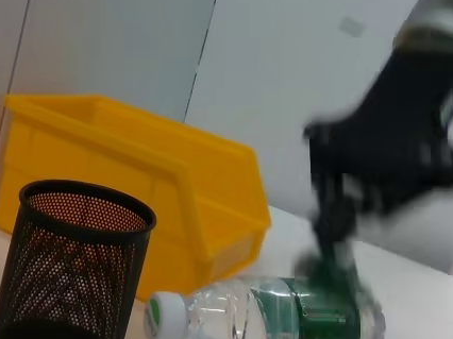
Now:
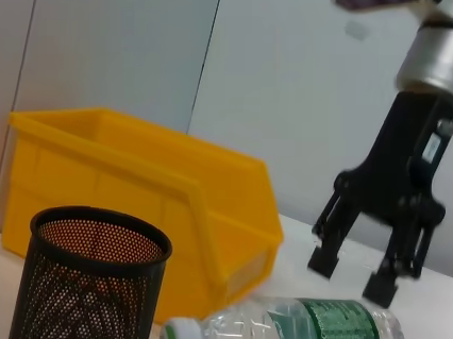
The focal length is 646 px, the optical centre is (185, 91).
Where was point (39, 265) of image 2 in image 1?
[26, 231]
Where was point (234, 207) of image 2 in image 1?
[223, 193]
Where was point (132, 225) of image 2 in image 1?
[119, 200]
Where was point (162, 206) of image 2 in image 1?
[151, 186]
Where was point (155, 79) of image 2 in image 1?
[151, 70]
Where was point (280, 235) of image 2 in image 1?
[267, 221]
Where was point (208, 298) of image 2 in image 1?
[194, 276]
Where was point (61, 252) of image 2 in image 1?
[47, 219]
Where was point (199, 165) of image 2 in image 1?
[190, 151]
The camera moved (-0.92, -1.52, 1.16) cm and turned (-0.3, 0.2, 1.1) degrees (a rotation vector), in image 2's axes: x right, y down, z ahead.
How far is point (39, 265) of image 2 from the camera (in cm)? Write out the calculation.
Same point in image 1: (26, 231)
Lens distortion: small
Corrected for the turn = (26, 231) rotated by (0.3, -0.2, -1.1) degrees = (26, 231)
Parallax in y = 231 - 265 = -34 px
Pixels from centre = 231 - 91 = 140 px
Depth = (focal length * move down - pixels from centre * move ahead) / parallax = (646 * (-1.52) - 140 * 1.16) / (-34) = (-981.92 - 162.4) / (-34) = -1144.32 / (-34) = 33.7 cm
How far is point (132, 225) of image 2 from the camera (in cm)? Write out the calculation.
Same point in image 1: (119, 200)
Lens distortion: small
Corrected for the turn = (119, 200) rotated by (0.3, -0.2, -1.1) degrees = (119, 198)
Parallax in y = 198 - 225 = -27 px
Pixels from centre = 198 - 91 = 107 px
Depth = (focal length * move down - pixels from centre * move ahead) / parallax = (646 * (-1.52) - 107 * 1.16) / (-27) = (-981.92 - 124.12) / (-27) = -1106.04 / (-27) = 41.0 cm
